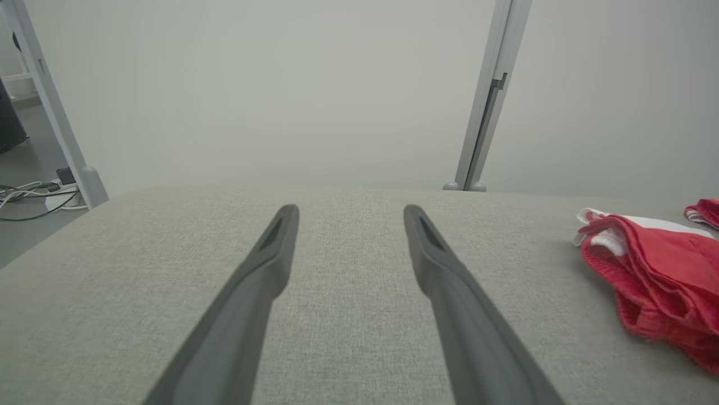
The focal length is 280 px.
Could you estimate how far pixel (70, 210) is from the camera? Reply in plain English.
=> Around 1.008 metres.
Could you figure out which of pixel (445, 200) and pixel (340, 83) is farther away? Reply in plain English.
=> Looks like pixel (340, 83).
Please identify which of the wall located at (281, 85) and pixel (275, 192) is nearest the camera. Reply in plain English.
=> Pretty sure it's pixel (275, 192).
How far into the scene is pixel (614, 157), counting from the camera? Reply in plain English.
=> It's roughly 0.657 metres from the lens.
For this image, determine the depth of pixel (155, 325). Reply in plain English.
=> Roughly 0.196 metres.
